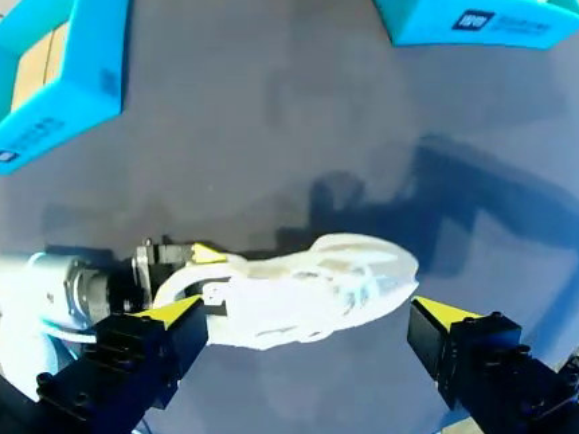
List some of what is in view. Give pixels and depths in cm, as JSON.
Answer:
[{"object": "shoe", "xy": [312, 286], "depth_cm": 25.6}]

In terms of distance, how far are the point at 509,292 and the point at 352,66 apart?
412 millimetres

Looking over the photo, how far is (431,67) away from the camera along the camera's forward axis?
1.055 ft

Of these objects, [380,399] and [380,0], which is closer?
[380,0]

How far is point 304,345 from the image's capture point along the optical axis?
1.147 ft

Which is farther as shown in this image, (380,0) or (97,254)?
(97,254)

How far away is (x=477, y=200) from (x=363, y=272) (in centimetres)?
21.2

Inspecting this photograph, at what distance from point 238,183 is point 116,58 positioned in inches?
11.24

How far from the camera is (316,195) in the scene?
34.0cm

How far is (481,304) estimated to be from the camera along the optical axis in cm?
33.3

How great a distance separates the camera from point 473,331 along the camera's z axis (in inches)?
2.58

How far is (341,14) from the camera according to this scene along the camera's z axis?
0.33 m

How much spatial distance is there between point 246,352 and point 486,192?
40.2 cm

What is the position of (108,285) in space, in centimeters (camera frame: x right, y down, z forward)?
(-17.9, 6.9, 23.1)

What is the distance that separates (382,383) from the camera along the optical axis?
34.7cm

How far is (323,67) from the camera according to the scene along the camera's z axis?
1.086 ft

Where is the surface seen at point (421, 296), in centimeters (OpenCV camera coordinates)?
(17.3, 10.9, 33.8)

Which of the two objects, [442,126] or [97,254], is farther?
[97,254]
